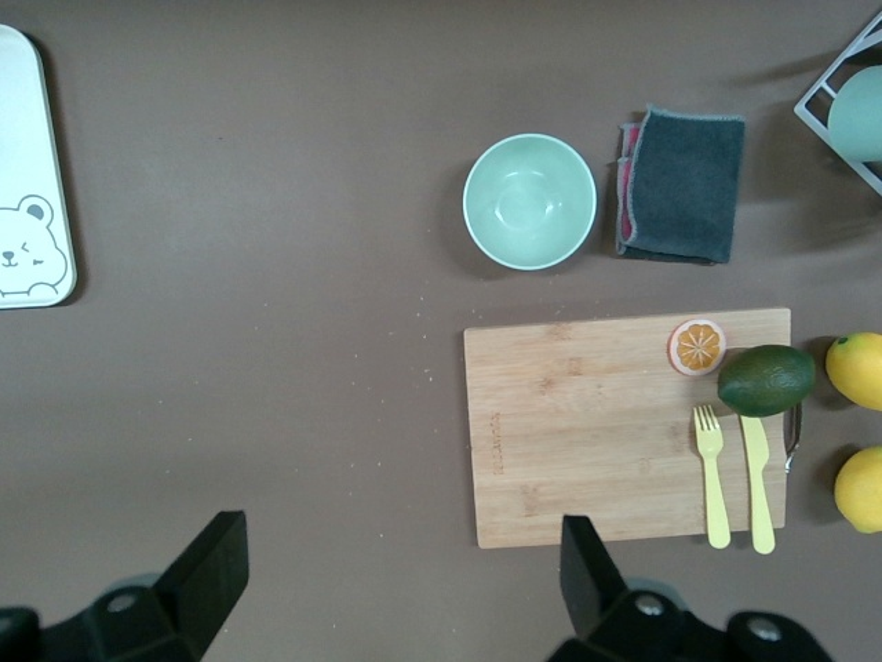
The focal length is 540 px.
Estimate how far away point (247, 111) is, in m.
0.516
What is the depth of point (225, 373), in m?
0.555
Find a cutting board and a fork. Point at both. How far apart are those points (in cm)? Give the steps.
Cutting board: pixel (580, 406), depth ≈ 54.3 cm
Fork: pixel (709, 433), depth ≈ 53.6 cm
Offset in the image plane ≈ 13.1 cm
Depth offset = 54.3 - 53.6 = 0.7 cm
Distance = sqrt(offset in the image plane^2 + depth offset^2) = sqrt(13.1^2 + 0.7^2) = 13.1 cm
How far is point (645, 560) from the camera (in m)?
0.578
